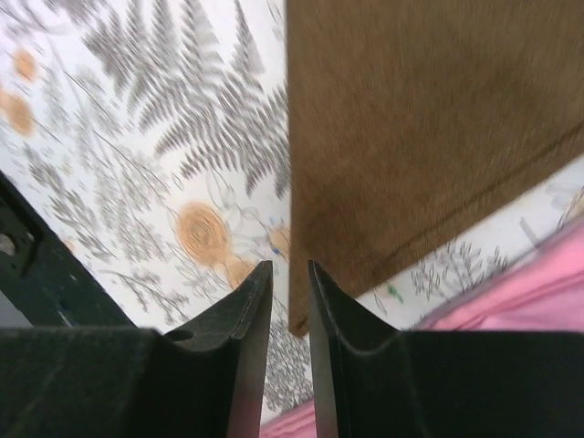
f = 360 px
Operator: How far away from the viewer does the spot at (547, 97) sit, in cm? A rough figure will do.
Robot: roughly 13cm
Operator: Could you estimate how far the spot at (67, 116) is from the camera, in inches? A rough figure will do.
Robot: roughly 10in
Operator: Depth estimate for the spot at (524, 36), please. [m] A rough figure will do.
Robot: roughly 0.13m
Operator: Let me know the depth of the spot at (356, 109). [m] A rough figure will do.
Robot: roughly 0.16m
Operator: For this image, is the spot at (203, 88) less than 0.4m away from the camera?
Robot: yes
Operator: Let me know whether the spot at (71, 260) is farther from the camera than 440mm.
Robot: no
